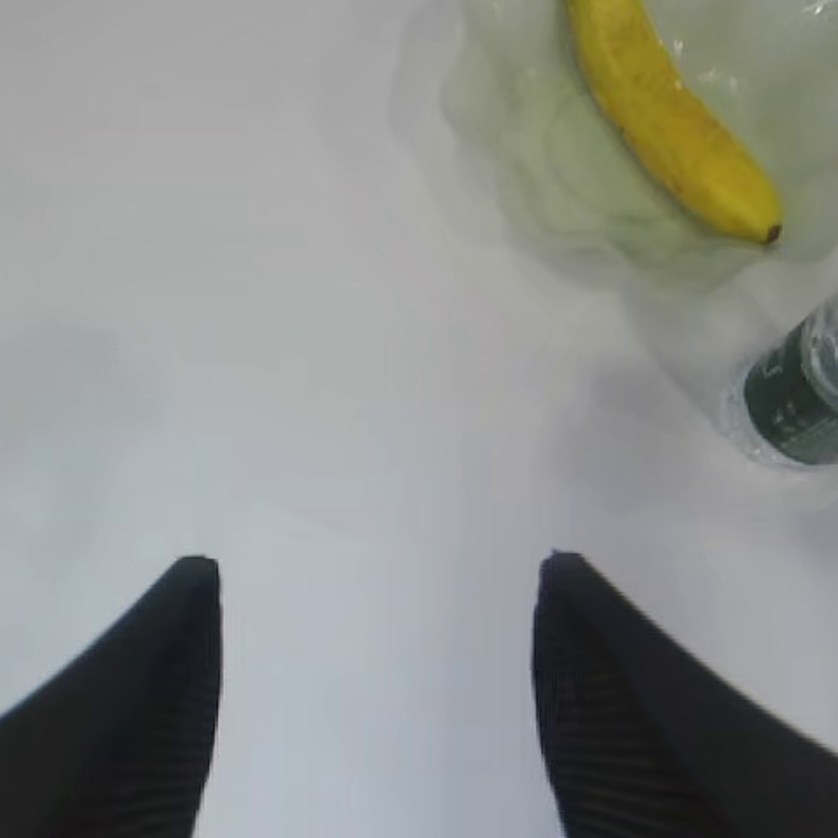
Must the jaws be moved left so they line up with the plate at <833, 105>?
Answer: no
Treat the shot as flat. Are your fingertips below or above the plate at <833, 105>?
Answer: below
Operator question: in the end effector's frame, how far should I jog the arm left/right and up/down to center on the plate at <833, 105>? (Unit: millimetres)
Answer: right by 232 millimetres and up by 50 millimetres
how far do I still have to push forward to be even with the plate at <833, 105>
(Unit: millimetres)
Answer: about 358 millimetres
